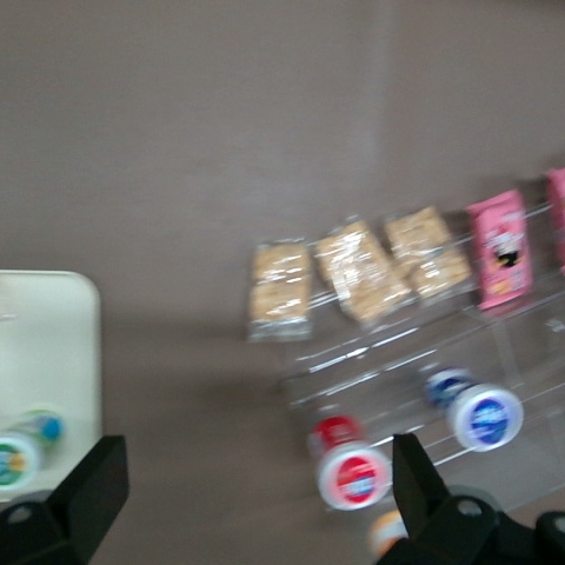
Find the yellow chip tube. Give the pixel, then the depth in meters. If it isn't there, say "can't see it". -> can't see it
Locate the green gum and estimate the distance from the camera (meters). If it isn't there, say "can't see it". -> (x=11, y=459), 0.441 m
